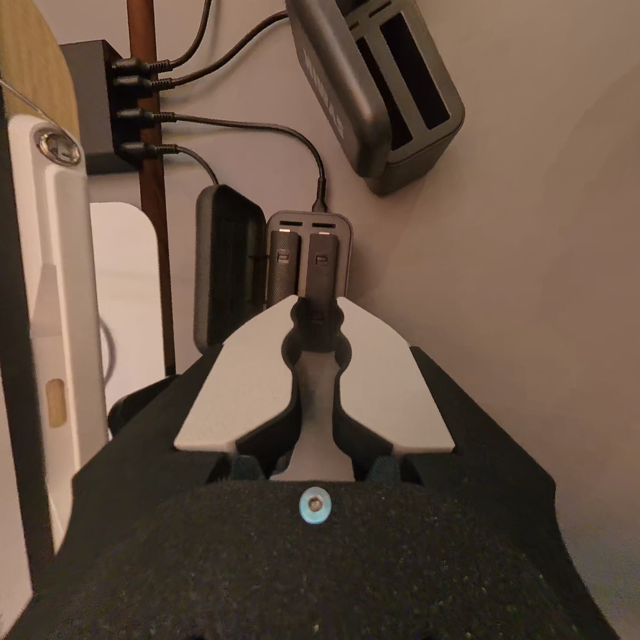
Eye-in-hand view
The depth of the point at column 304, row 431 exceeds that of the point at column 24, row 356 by 11.1 centimetres.
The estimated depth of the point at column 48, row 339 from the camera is 10.0 centimetres.
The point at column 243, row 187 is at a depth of 19.4 centimetres.
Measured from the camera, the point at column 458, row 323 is 18.9 centimetres away.
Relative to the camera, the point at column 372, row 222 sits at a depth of 18.8 centimetres.
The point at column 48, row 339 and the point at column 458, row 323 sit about 21.8 centimetres from each other.
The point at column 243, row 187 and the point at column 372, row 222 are 9.6 centimetres apart.
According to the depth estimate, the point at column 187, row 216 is 20.0 centimetres from the camera.
